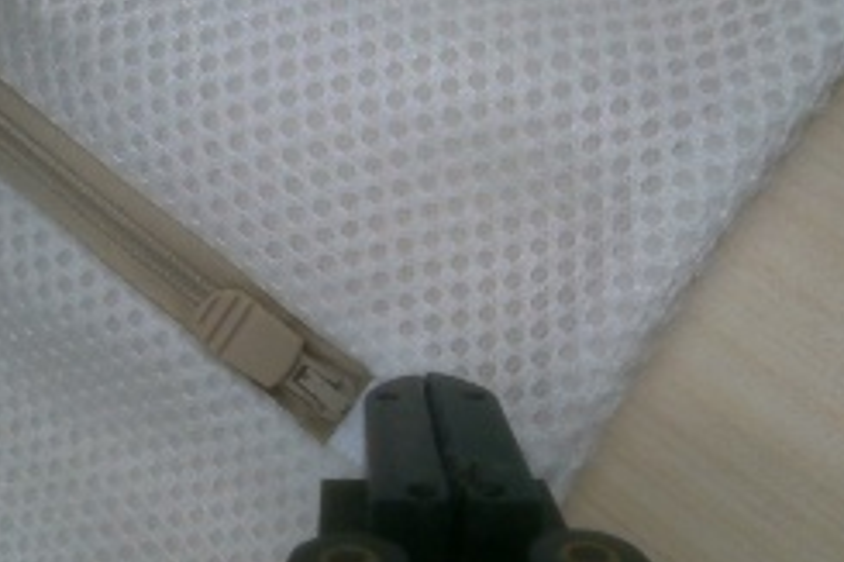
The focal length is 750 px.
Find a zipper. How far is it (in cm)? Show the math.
Location: (132, 236)
Endpoints: (66, 224), (109, 171)
Apparent size = √((109 − 66)² + (224 − 171)²) = 68 px
Real size ≈ 1.2 cm
Depth = focal length × real size ÷ apparent size = 750 × 1.2 ÷ 68 = 13.2 cm
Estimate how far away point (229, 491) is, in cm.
11.9
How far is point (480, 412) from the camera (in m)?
0.084
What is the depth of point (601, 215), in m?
0.109
